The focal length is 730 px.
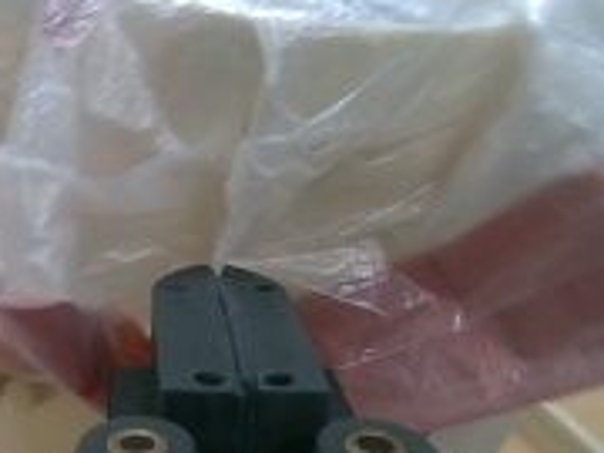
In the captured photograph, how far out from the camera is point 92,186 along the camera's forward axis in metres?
0.114

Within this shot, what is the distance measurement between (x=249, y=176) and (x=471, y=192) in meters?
0.049

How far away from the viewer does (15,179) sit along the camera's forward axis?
0.112 meters

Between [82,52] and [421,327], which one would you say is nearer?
[82,52]

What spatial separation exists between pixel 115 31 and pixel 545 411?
46.4cm

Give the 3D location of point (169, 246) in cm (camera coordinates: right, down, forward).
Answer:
(-2.3, 0.3, 12.3)

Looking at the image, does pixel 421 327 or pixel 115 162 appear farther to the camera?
pixel 421 327

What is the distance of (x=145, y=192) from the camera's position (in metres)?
0.117

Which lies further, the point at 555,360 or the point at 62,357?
the point at 555,360

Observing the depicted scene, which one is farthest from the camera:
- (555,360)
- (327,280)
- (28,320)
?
(555,360)

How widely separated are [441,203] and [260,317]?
6.1 cm

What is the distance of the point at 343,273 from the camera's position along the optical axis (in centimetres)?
13.3

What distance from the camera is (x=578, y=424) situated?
1.641 feet

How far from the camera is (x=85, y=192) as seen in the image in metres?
0.114

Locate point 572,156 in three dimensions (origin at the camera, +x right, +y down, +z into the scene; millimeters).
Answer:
(45, -12, 140)

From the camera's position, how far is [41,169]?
11.2 cm

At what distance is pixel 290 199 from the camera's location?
0.122 meters

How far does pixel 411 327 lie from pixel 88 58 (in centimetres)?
7.3

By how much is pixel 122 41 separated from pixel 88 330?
0.047m

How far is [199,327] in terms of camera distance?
0.302 ft

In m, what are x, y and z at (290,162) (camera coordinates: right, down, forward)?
(-0.002, -0.010, 0.117)

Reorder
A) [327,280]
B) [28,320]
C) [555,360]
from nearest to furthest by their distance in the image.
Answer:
[28,320] → [327,280] → [555,360]

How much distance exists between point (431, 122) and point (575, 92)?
0.113 ft
